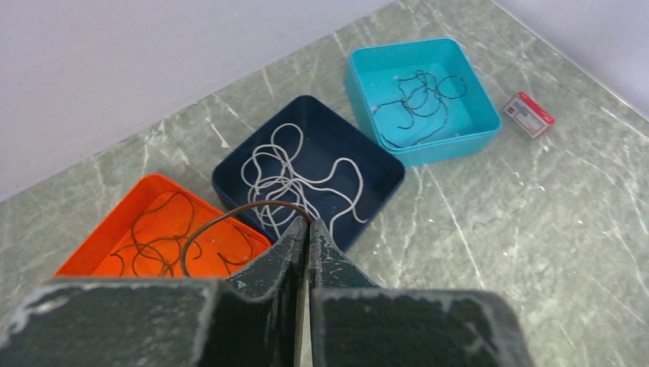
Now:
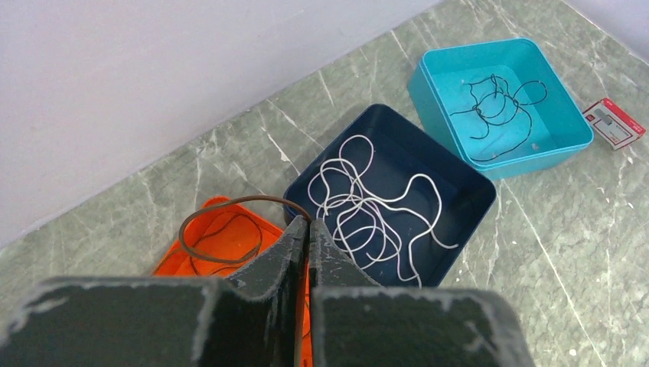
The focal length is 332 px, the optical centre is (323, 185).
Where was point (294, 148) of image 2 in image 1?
[234, 136]
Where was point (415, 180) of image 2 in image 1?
[339, 163]
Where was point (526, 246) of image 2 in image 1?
[442, 224]
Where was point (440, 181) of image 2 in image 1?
[365, 165]
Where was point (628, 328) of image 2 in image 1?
[528, 295]
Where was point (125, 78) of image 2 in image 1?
[67, 69]
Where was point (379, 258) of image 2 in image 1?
hidden
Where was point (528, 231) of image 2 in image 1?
[445, 210]
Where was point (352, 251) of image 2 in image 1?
[276, 225]
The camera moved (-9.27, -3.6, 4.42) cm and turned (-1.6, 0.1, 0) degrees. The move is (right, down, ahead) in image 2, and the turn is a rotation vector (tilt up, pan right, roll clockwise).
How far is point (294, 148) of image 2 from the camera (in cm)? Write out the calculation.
Match in image 1: (234, 136)
Lens distortion: small
Without the rotation = (234, 136) rotated by (1.6, -0.1, 0) degrees = (233, 126)
Disparity in x = 233 − 294 = -61 px
Pixels from centre = 233 − 323 = -90 px
Depth = (focal length × move right − pixels from centre × move ahead) ÷ disparity = (332 × (-9.27) − (-90) × 4.42) ÷ (-61) = (-3077.64 − (-397.8)) ÷ (-61) = -2679.84 ÷ (-61) = 43.9 cm
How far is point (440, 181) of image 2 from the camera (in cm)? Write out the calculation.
Match in image 1: (365, 165)
Lens distortion: small
Without the rotation = (365, 165) rotated by (1.6, -0.1, 0) degrees = (364, 156)
Disparity in x = 364 − 440 = -76 px
Pixels from centre = 364 − 323 = 41 px
Depth = (focal length × move right − pixels from centre × move ahead) ÷ disparity = (332 × (-9.27) − 41 × 4.42) ÷ (-76) = (-3077.64 − 181.22) ÷ (-76) = -3258.86 ÷ (-76) = 42.9 cm
